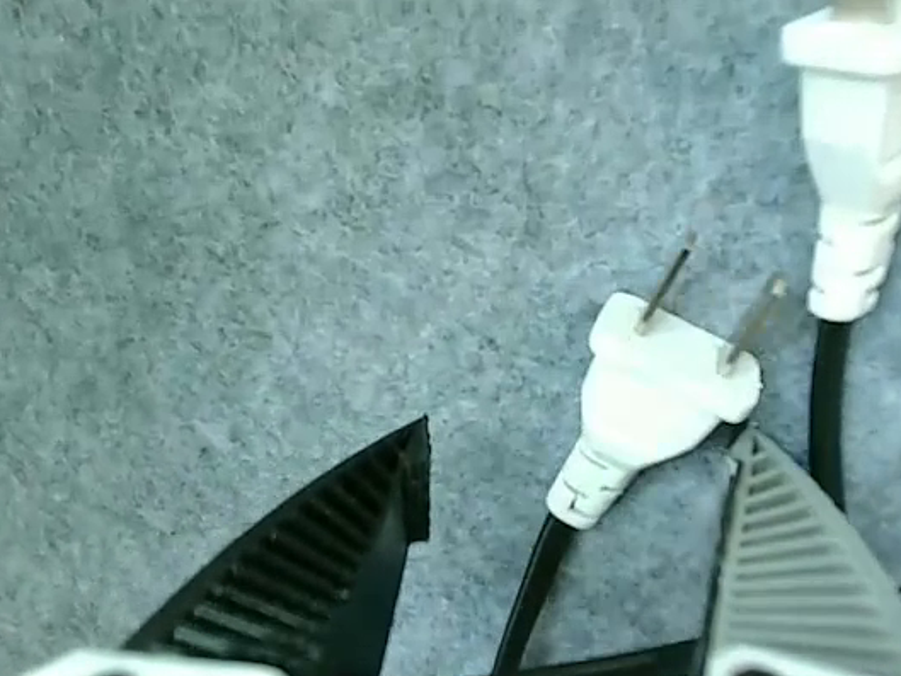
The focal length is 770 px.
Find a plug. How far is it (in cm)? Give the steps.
Position in the image: (665, 380)
Opposite edges: (586, 376), (747, 418)
Size in the image = sqrt((747 - 586)^2 + (418 - 376)^2) = 166 px
True size ≈ 2.4 cm
Depth = focal length * true size / size in the image = 770 * 2.4 / 166 = 11.1 cm
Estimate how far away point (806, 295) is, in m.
0.11
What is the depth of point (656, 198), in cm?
10.8
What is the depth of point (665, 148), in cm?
10.5
